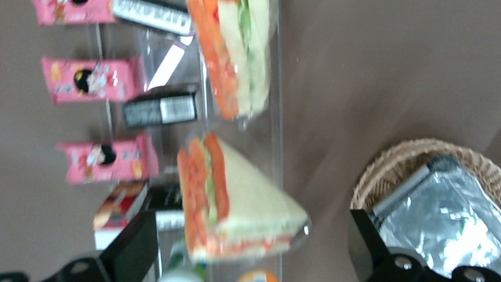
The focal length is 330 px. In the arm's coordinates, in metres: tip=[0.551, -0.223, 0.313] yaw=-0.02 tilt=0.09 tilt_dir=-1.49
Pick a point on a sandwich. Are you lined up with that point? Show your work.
Sandwich: pixel (239, 216)
Where the gripper would land: (268, 88)
Gap right in the image: about -0.017 m
Gap up in the image: about -0.049 m
Image right, in the arm's axes = (cos(yaw), sin(yaw)) = (cos(-0.02), sin(-0.02)) = (1.000, -0.020)
Image up, in the arm's axes = (-sin(yaw), cos(yaw)) = (0.020, 1.000)
Move = gap right * image right + gap up * image up = -0.017 * (1.000, -0.020) + (-0.049) * (0.020, 1.000) = (-0.018, -0.049) m
Goal = tip + move = (0.551, -0.223) + (-0.018, -0.049) = (0.533, -0.272) m
Distance to move = sqrt((-0.018)^2 + (-0.049)^2) = 0.052 m
Lined up (within 0.02 m)? 0.052 >= 0.02, so no
